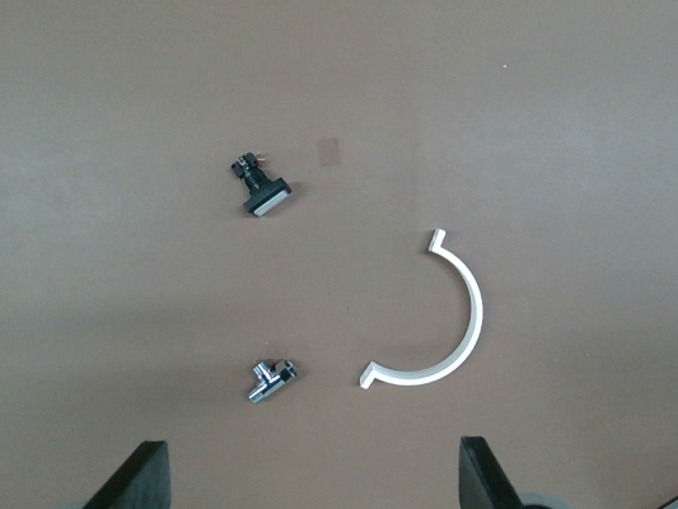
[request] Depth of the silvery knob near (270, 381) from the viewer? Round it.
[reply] 21 inches
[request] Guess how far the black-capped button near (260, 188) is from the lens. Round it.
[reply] 21 inches
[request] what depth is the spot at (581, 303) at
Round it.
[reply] 22 inches
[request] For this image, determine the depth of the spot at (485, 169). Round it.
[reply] 21 inches
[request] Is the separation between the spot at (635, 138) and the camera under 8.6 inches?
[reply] no
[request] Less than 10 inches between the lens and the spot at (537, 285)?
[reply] no
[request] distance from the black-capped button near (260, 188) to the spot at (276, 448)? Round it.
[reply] 12 inches
